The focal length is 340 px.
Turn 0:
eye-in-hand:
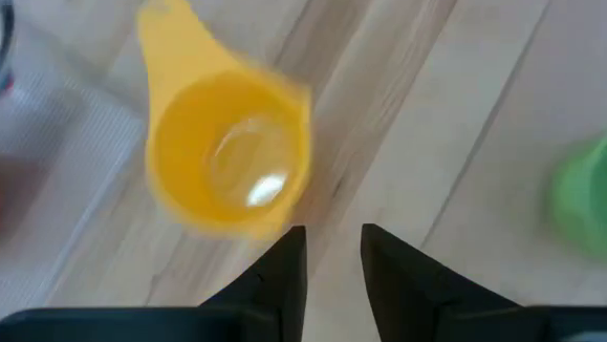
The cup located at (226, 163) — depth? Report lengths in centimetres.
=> The cup located at (226, 163) sits about 19 cm away.
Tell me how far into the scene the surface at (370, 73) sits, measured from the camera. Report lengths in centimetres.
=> It's about 20 cm away.
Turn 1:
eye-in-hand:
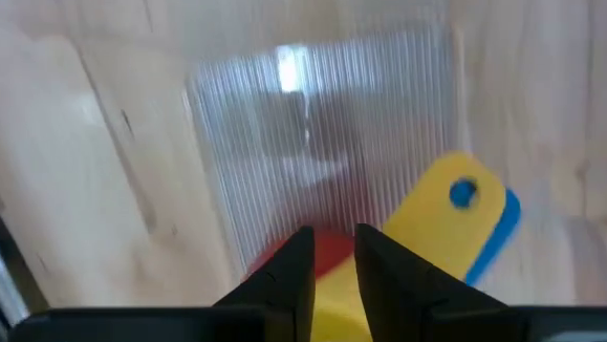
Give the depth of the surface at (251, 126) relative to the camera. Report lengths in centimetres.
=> The camera is 17 cm from the surface at (251, 126).
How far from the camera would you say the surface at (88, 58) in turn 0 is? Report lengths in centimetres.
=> The surface at (88, 58) in turn 0 sits about 22 cm away.
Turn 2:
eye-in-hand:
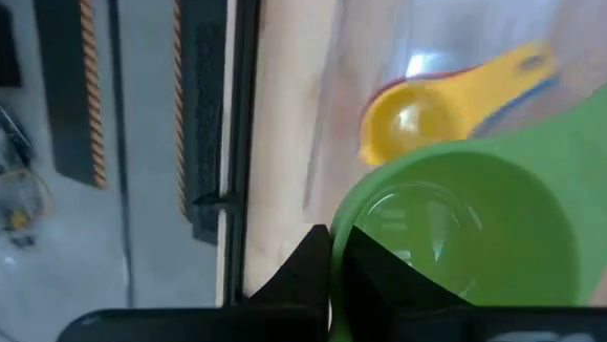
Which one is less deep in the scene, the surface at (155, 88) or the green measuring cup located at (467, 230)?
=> The green measuring cup located at (467, 230) is nearer the lens.
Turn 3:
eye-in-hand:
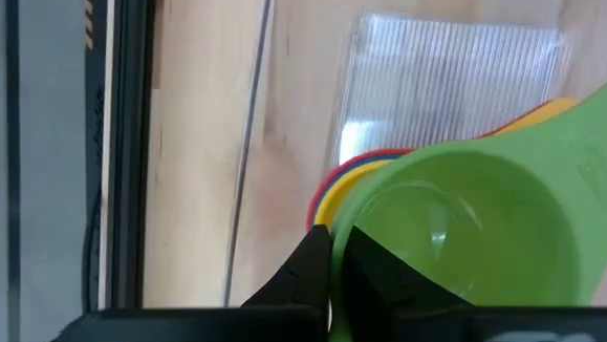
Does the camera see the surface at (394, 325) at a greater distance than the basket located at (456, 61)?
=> no
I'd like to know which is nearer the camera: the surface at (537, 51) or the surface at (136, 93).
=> I'd say the surface at (537, 51).
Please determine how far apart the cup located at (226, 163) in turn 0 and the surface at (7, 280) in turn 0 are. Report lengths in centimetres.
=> It comes to 16 cm.
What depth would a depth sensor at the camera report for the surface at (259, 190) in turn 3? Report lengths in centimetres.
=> Roughly 25 cm from the viewpoint.
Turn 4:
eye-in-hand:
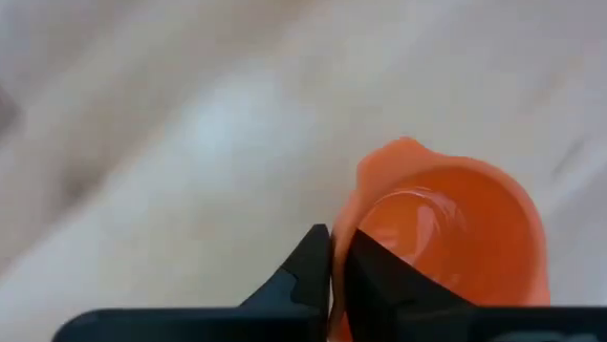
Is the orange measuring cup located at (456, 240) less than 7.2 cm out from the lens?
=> no
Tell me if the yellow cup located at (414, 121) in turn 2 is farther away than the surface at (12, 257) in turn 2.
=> no
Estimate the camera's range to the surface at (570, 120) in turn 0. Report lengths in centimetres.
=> I'd estimate 18 cm.
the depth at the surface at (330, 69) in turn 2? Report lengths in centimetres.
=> I'd estimate 36 cm.
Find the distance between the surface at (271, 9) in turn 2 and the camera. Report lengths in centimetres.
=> That's 38 cm.
